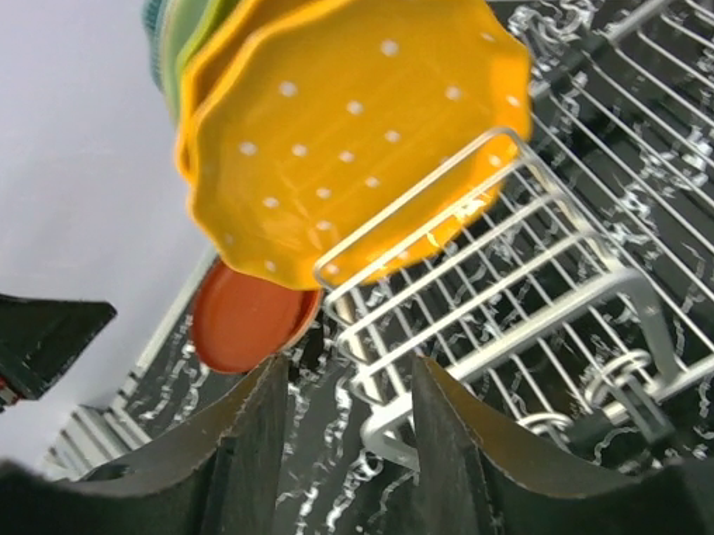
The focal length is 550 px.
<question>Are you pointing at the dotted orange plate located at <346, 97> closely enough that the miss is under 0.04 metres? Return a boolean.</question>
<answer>True</answer>
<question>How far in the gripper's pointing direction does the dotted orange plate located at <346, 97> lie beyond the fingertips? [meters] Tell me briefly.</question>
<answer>That'd be 0.173 metres.</answer>
